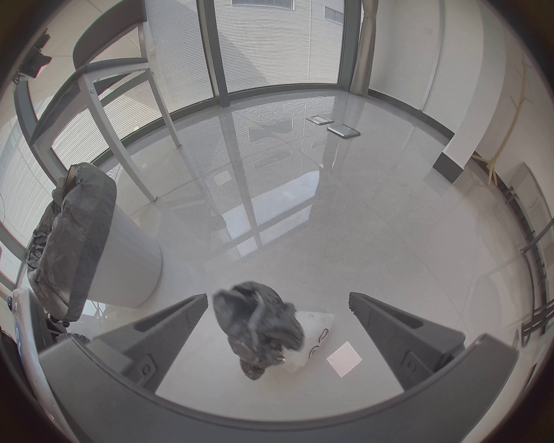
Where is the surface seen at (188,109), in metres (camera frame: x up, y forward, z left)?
(0.852, 0.861, 0.671)

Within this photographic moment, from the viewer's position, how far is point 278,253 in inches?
11.86

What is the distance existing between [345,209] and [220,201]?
0.330 metres

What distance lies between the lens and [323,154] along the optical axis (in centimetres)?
49.9

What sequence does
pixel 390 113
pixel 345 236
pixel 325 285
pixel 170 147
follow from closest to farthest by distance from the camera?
pixel 325 285 → pixel 345 236 → pixel 170 147 → pixel 390 113

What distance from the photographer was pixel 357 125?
2.226ft

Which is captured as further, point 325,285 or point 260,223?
point 260,223

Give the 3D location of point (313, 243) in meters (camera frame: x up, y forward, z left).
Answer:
(-0.047, 0.310, -0.079)

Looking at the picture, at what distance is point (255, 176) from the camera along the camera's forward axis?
0.436 m

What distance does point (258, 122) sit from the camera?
2.271ft

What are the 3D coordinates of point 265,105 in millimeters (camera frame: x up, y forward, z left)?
(815, 884, 81)

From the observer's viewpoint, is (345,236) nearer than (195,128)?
Yes

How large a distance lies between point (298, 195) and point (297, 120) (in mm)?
564

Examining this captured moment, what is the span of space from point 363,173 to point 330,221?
0.814 feet

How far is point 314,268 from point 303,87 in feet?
5.651

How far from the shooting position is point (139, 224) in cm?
35.5

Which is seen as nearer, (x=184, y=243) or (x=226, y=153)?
(x=184, y=243)

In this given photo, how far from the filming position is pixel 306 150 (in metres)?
0.513

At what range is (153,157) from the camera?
58.2cm

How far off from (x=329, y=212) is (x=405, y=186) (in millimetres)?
335

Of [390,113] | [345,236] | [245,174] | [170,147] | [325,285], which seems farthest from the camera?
[390,113]

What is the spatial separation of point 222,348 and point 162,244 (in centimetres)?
28.1

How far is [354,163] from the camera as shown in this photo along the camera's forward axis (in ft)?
1.538
